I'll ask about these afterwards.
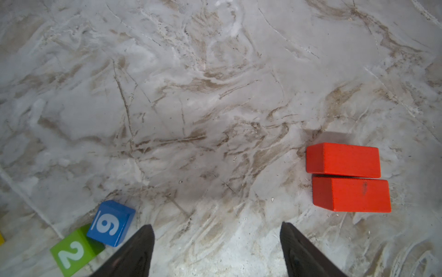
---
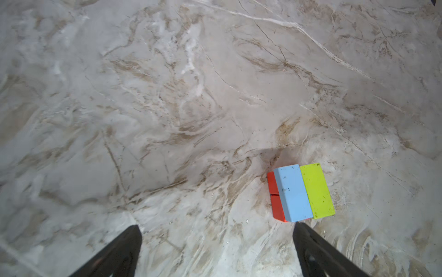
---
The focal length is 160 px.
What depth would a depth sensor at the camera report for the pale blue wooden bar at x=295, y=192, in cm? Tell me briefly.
Roughly 19.0 centimetres.

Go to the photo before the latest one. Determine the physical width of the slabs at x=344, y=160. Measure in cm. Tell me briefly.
The slabs at x=344, y=160: about 2.9 centimetres.

